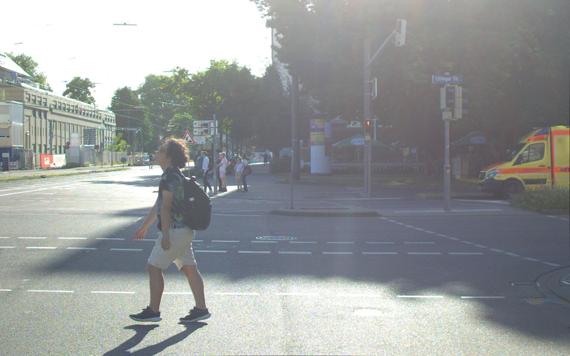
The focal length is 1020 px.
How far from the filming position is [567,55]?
42.4 m

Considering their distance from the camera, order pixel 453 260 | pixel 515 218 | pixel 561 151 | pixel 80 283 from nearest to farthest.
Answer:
pixel 80 283 < pixel 453 260 < pixel 515 218 < pixel 561 151

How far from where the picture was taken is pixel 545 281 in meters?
13.3

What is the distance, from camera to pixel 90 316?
10011mm

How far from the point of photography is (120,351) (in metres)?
8.35

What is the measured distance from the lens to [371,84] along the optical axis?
46253 mm

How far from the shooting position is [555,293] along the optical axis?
40.0ft

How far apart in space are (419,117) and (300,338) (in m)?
40.5

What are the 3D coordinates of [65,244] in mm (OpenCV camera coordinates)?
(-3713, 1186, 17362)

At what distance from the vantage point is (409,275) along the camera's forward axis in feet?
45.3

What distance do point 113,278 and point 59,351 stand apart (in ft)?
15.7

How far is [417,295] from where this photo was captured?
39.0 ft

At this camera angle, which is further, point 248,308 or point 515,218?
point 515,218

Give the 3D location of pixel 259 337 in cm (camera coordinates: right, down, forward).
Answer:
(-21, 143, 896)

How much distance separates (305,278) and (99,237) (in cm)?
647

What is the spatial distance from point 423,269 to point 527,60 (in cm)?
2947

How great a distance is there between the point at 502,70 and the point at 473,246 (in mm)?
26416

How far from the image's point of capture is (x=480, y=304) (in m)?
11.3

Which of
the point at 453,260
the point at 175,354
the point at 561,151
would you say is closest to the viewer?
the point at 175,354

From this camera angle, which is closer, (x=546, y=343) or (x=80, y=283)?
(x=546, y=343)

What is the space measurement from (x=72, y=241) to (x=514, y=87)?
31.8m

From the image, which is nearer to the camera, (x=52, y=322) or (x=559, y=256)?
(x=52, y=322)

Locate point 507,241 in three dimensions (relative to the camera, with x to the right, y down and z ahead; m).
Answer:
(4.15, 1.23, 18.81)
